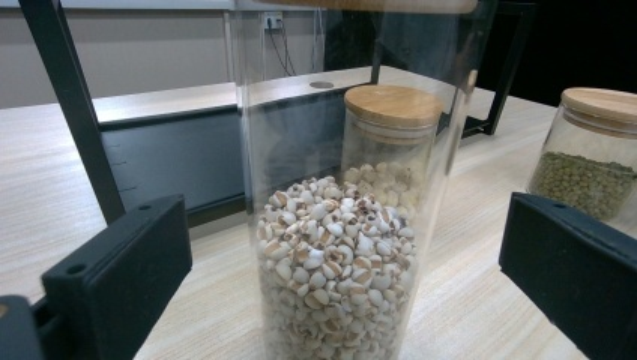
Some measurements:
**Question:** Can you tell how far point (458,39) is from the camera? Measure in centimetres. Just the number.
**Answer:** 7.0

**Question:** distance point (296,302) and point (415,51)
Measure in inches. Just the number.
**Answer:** 3.0

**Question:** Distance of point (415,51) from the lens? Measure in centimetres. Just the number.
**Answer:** 6.8

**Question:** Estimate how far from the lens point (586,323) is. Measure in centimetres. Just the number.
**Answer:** 6.5

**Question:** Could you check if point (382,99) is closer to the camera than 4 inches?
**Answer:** Yes

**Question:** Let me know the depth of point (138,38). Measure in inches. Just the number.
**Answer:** 62.1

